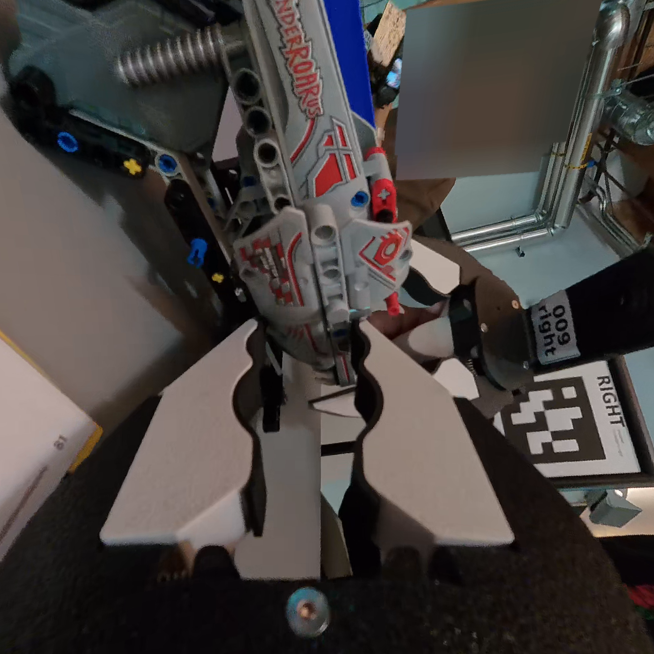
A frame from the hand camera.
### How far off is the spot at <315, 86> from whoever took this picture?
0.095 m

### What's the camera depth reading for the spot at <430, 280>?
0.215 m

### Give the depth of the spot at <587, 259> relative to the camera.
3.545 m

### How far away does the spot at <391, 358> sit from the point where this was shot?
0.111 m

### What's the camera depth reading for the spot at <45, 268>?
0.095 m

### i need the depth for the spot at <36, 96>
0.094 m

